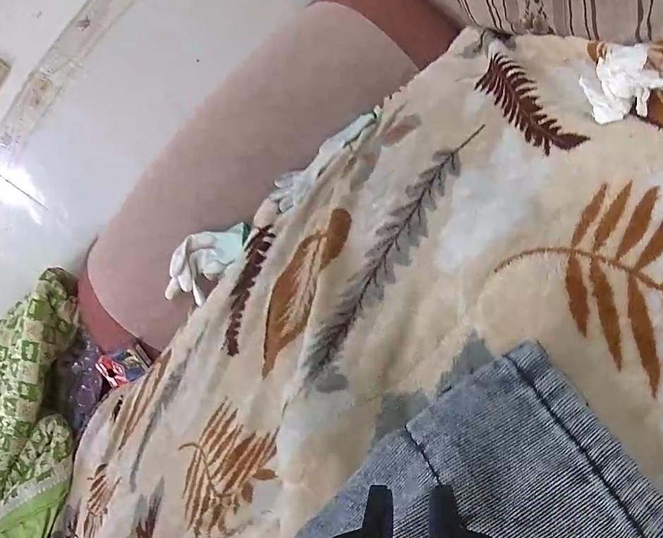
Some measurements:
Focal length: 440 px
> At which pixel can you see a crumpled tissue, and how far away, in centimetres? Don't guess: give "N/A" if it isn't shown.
(x=622, y=82), 22.0cm
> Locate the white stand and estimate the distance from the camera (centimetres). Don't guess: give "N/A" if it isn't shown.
N/A
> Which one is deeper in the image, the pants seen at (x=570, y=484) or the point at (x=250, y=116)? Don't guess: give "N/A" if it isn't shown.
point at (x=250, y=116)
